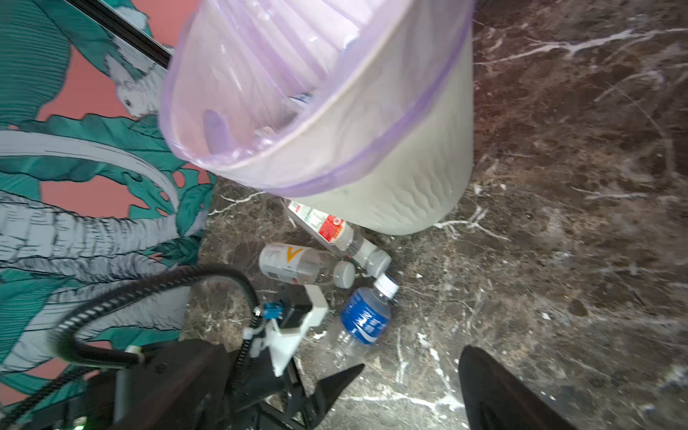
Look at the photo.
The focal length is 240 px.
Operator: How far is the greyish cap at pixel (344, 275) from where the picture was taken?
Robot: about 381 millimetres
Operator: Tell me the distance from the viewpoint to the spot at (481, 377).
Robot: about 75 millimetres
Operator: Please report how much more distance separates the camera from the spot at (58, 102) than from the spot at (340, 228).
Robot: about 134 millimetres
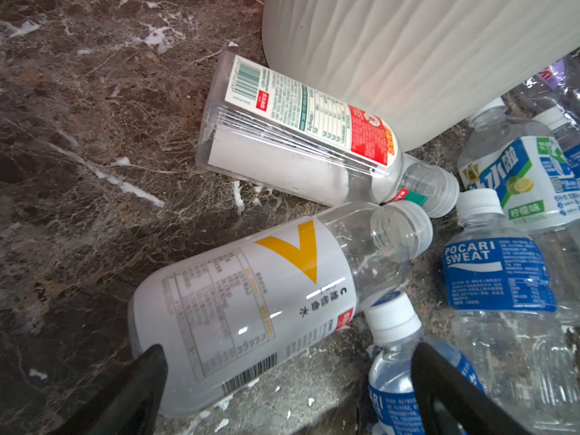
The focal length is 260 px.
Operator: How far is the yellow-chevron bottle at pixel (244, 302) from where the picture was taken?
Robot: about 119 millimetres
Operator: Tell me the distance from the viewpoint to the spot at (475, 46).
Robot: about 137 millimetres
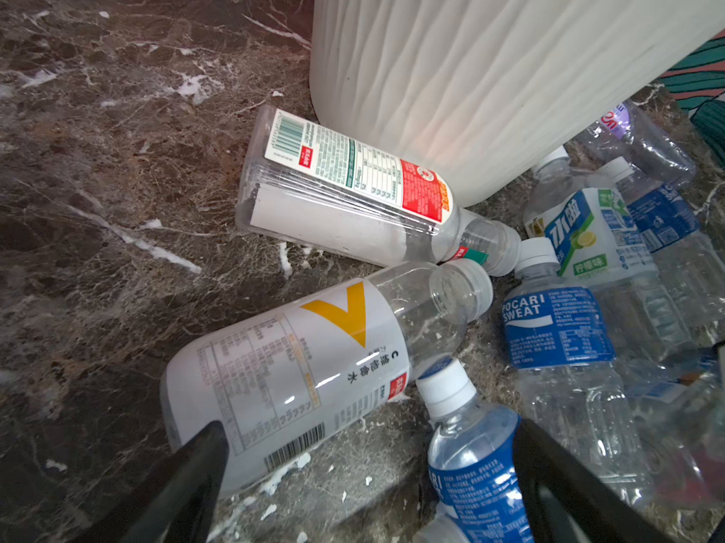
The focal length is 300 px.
Operator: How far is the yellow-marked bottle at pixel (299, 358) from where the picture was taken?
Robot: about 134 millimetres
Operator: Tell me the distance from the viewpoint to the spot at (298, 383).
Robot: about 131 millimetres
